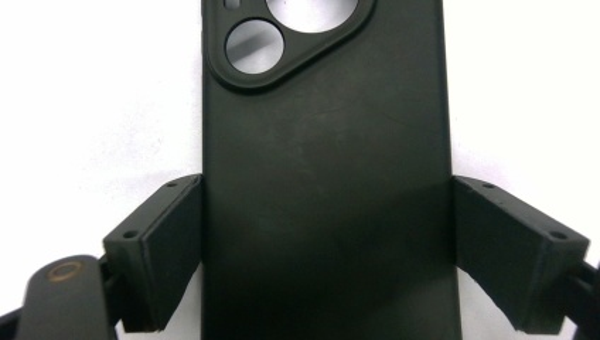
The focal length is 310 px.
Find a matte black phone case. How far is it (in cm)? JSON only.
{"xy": [327, 234], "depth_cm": 8.9}
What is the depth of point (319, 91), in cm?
9.1
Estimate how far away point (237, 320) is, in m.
0.09
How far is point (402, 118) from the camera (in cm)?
9.0
